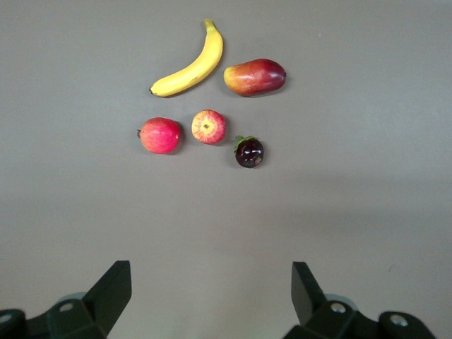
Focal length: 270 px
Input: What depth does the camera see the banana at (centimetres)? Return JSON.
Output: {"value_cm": 55.4}
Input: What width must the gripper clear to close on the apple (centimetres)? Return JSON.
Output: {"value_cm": 6.6}
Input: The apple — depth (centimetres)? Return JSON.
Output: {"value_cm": 53.4}
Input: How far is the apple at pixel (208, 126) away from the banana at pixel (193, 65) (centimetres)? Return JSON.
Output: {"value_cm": 13.4}
